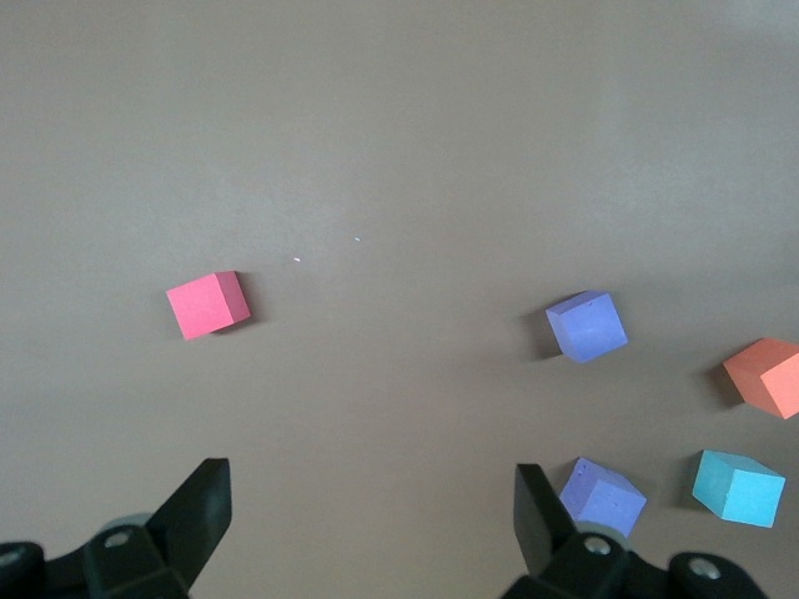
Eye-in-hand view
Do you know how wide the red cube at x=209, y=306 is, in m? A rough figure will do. 0.08 meters.
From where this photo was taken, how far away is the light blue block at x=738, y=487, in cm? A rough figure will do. 55 centimeters.
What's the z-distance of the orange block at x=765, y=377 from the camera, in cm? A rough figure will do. 53 centimeters.
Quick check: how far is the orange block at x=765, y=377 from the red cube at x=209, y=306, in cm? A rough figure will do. 62 centimeters.
